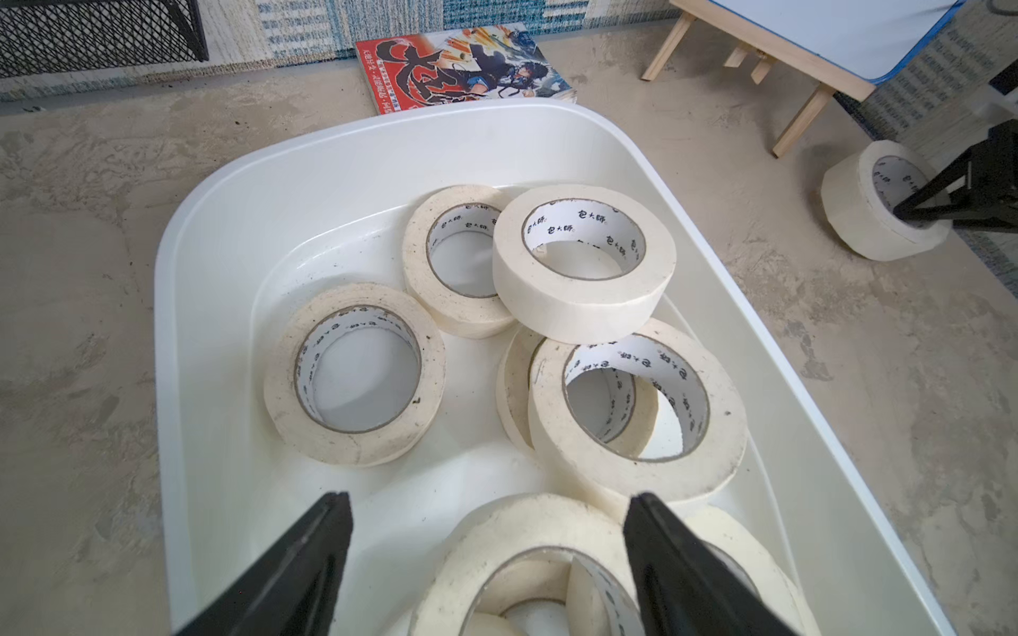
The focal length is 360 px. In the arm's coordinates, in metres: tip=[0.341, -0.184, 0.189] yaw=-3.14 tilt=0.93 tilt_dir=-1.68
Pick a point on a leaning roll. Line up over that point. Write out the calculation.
Leaning roll: pixel (529, 529)
Where the gripper would land: (458, 499)
Offset right in the picture ≈ 0.024 m
Offset up in the picture ≈ -0.009 m
Picture right, in the arm's axes = (cos(yaw), sin(yaw)) = (cos(-3.14), sin(-3.14)) = (-1.000, -0.002)
Picture up, in the arm's axes = (-sin(yaw), cos(yaw)) = (0.002, -1.000)
Move = offset right × picture right + offset up × picture up = 0.024 × (-1.000, -0.002) + (-0.009) × (0.002, -1.000) = (-0.024, 0.009) m
New position = tip + move = (0.341, -0.184) + (-0.024, 0.009) = (0.317, -0.175) m
Length of the move = √((-0.024)² + 0.009²) = 0.026 m
Lined up before moving (within 0.02 m)? 0.026 ≥ 0.02, so no
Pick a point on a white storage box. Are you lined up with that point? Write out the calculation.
White storage box: pixel (165, 330)
Where the gripper would land: (458, 499)
Offset right in the picture ≈ -0.150 m
Offset up in the picture ≈ 0.069 m
Picture right, in the arm's axes = (cos(yaw), sin(yaw)) = (cos(-3.14), sin(-3.14)) = (-1.000, -0.002)
Picture up, in the arm's axes = (-sin(yaw), cos(yaw)) = (0.002, -1.000)
Move = offset right × picture right + offset up × picture up = -0.150 × (-1.000, -0.002) + 0.069 × (0.002, -1.000) = (0.150, -0.069) m
New position = tip + move = (0.341, -0.184) + (0.150, -0.069) = (0.491, -0.253) m
Length of the move = √(0.150² + (-0.069)²) = 0.165 m
Lined up (within 0.02 m)? 0.165 ≥ 0.02, so no
